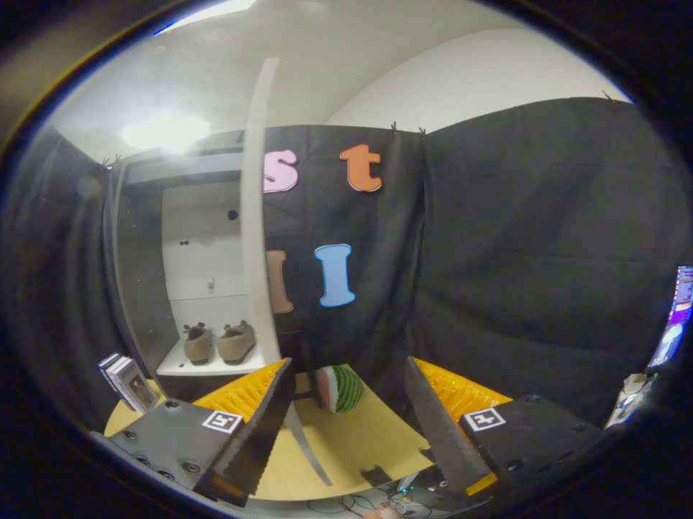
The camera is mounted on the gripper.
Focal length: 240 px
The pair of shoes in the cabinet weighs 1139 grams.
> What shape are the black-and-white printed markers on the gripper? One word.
Square
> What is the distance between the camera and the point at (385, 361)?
1126 mm.
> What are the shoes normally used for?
Wearing on the feet
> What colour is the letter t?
The letter t is orange.
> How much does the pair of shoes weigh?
The pair of shoes weighs 1139 grams.
